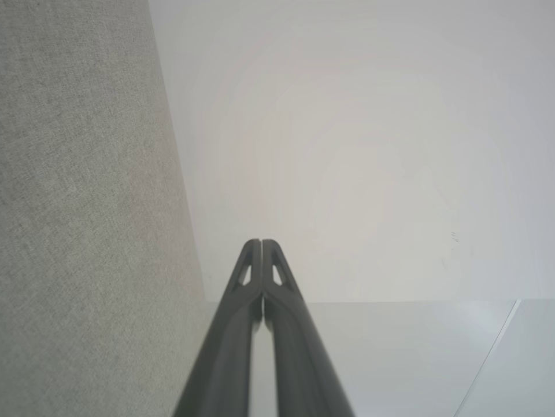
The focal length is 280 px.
In the actual world, the spot at pixel (393, 94) is how far from the spot at pixel (199, 306), in mm?

560

Depth of the spot at pixel (37, 241) from the viewer, in mm?

166

Can you tell how far the spot at pixel (59, 169) is from the camera, in mm?

185

Which one's further back, the spot at pixel (199, 306) or the spot at pixel (270, 135)?

spot at pixel (270, 135)

For this photo, is the spot at pixel (111, 58) or the spot at pixel (207, 84) closer to the camera?

spot at pixel (111, 58)

Tell me if the spot at pixel (393, 94) is beyond 400 millimetres from the camera. Reply YES or NO.

YES

